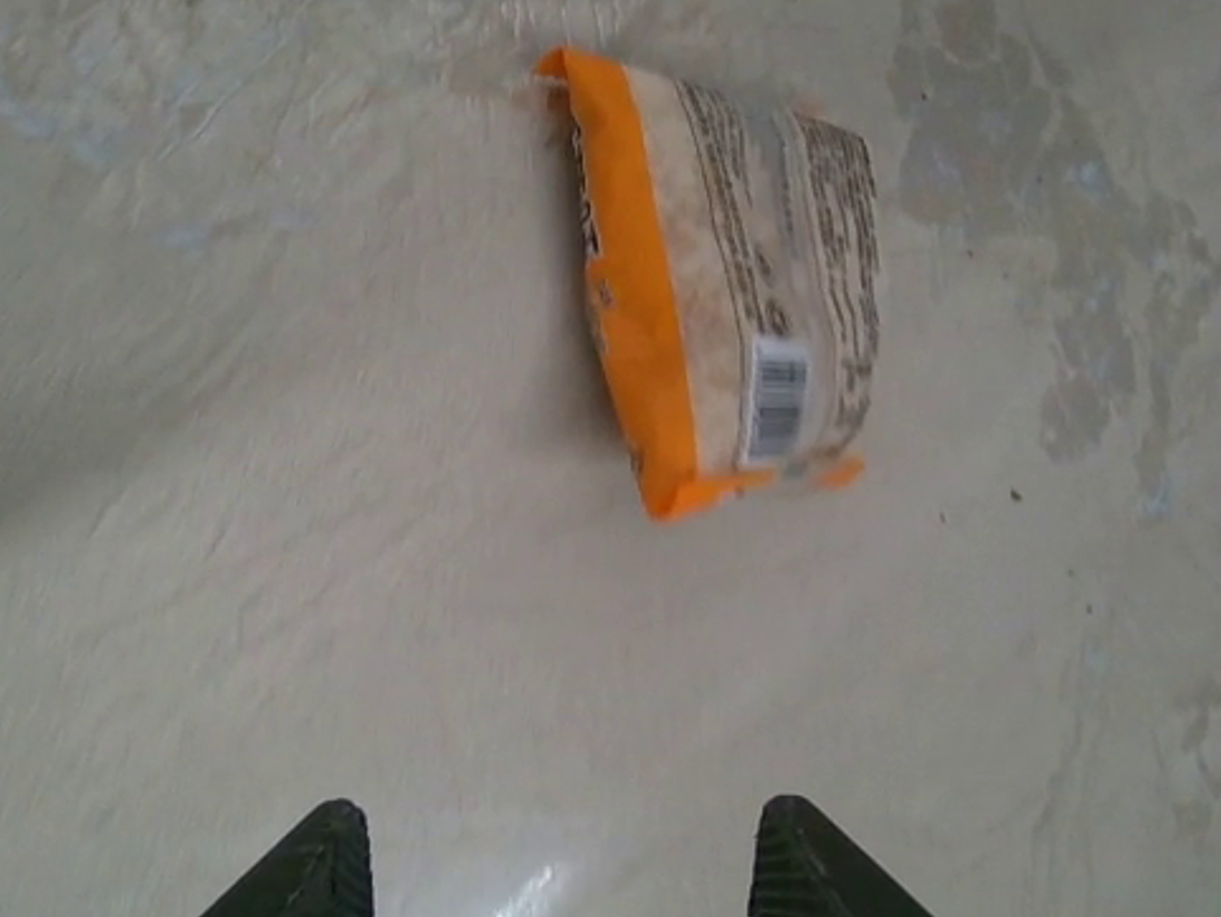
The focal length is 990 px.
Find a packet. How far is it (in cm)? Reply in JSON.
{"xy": [725, 284], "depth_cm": 18.3}
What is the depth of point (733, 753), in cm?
21.2
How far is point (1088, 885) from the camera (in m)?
0.28
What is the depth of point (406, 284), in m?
0.18
